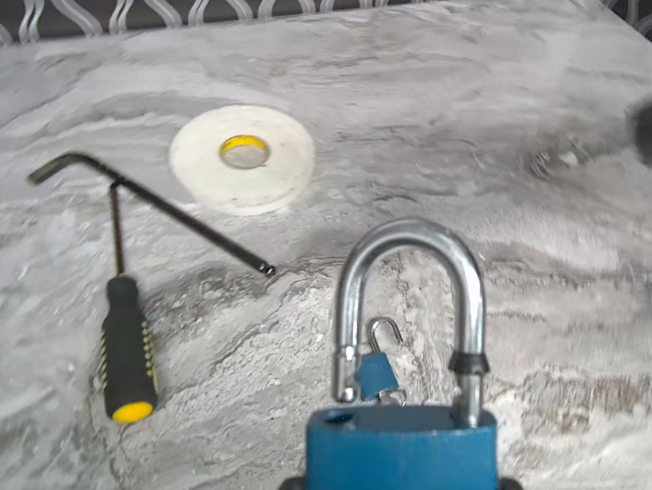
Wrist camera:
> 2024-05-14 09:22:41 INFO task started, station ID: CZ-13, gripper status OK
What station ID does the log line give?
CZ-13
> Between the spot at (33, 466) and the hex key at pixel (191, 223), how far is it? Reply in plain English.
Taking depth into account, the hex key at pixel (191, 223) and the spot at (33, 466) are 6.7 in apart.
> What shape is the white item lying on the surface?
It is a flat round disc with a hole in the middle.
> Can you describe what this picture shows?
A large open blue padlock is in the foreground above a grey marbled surface with a smaller blue padlock, a screwdriver, a dark hex key and a white roll of tape.
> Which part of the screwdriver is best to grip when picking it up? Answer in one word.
Handle
